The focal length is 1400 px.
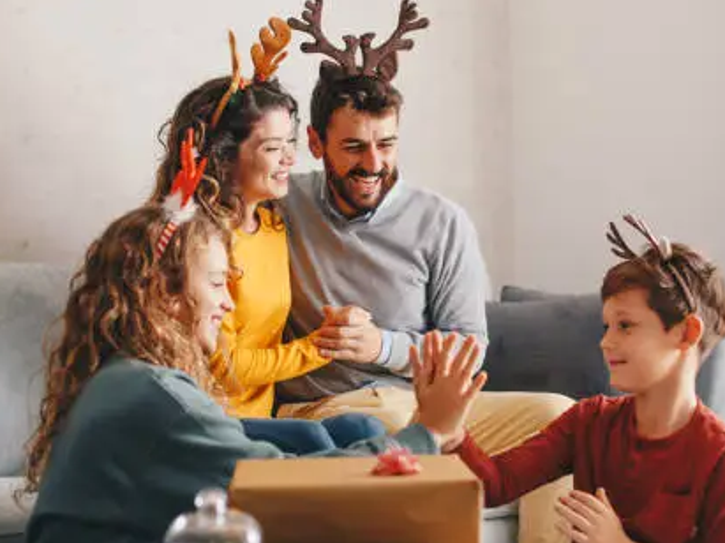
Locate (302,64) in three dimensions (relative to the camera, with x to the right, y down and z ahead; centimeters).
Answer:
(-15, -53, 360)

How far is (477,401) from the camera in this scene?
8.54 ft

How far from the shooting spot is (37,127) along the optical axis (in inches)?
120

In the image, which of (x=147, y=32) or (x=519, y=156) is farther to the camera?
(x=519, y=156)

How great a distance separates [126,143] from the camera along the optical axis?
10.6ft

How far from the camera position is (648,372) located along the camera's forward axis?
1934 millimetres

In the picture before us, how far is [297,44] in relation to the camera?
356 cm

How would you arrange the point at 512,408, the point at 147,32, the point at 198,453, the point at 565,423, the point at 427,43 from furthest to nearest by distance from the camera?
1. the point at 427,43
2. the point at 147,32
3. the point at 512,408
4. the point at 565,423
5. the point at 198,453

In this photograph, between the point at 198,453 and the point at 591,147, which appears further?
the point at 591,147

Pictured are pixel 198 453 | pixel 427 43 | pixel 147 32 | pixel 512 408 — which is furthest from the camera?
pixel 427 43

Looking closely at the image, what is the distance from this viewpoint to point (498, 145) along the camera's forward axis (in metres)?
4.23

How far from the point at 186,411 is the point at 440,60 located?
2574mm

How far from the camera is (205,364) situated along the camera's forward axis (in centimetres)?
186

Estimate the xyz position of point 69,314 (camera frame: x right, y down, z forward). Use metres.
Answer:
(-0.37, 0.05, 1.79)

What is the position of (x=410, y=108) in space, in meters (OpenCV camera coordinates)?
(0.13, -0.46, 3.91)

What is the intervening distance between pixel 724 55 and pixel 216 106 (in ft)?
5.93

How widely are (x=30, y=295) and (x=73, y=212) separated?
50 cm

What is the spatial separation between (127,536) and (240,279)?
0.92 m

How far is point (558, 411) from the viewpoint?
256 cm

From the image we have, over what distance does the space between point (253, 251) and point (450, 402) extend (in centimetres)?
88

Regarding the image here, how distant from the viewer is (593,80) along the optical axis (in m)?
4.12

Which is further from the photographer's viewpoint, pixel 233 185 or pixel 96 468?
pixel 233 185

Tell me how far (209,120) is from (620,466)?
1.06 meters
